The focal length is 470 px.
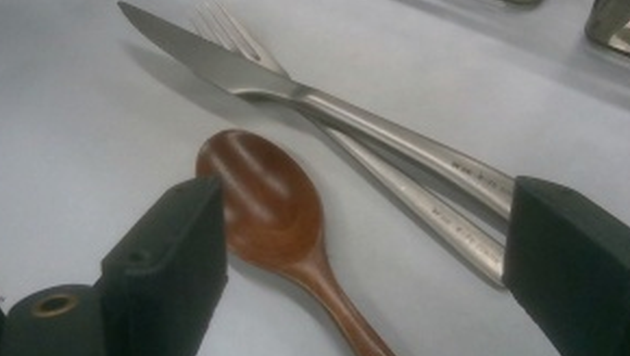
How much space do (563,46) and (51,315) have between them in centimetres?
22.5

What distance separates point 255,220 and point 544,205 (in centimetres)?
11.1

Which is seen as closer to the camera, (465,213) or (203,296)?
(203,296)

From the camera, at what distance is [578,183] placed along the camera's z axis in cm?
17.5

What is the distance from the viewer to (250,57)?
0.803 feet

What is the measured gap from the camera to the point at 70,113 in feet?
0.808

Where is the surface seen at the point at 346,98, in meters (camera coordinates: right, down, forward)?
(0.015, -0.037, 0.219)

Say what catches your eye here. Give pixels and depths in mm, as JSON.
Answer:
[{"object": "steel knife", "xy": [222, 66], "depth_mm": 221}, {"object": "brown wooden spoon", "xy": [270, 196], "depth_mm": 178}]

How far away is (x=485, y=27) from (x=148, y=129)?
6.75 inches

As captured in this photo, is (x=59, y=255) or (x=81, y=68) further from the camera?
(x=81, y=68)

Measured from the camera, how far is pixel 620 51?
198mm

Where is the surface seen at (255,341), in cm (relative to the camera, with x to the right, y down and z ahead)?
(-2.1, 5.7, 16.4)

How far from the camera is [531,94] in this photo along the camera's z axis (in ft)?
0.660

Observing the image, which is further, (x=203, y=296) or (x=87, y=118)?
(x=87, y=118)

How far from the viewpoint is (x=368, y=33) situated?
240 mm

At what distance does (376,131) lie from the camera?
194mm

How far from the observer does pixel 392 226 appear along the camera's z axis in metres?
0.179

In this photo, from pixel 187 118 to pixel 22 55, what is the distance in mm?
132
